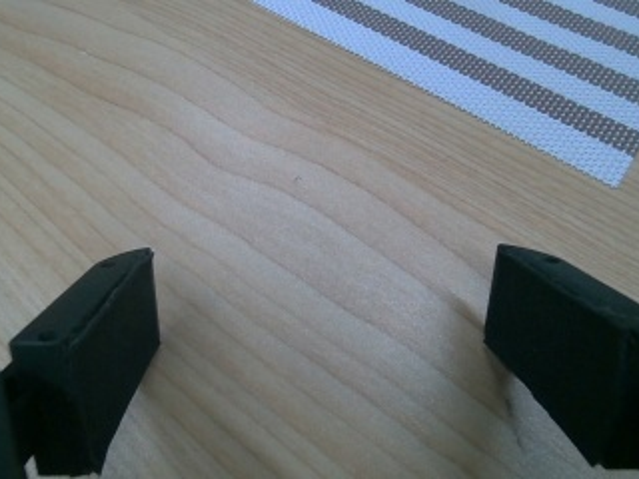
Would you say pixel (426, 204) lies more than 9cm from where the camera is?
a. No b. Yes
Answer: b
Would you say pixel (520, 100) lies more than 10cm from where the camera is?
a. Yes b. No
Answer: a
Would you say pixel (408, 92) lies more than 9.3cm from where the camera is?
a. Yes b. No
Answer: a
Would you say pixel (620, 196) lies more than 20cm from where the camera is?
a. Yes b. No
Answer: b
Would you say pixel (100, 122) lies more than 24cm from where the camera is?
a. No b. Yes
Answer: a
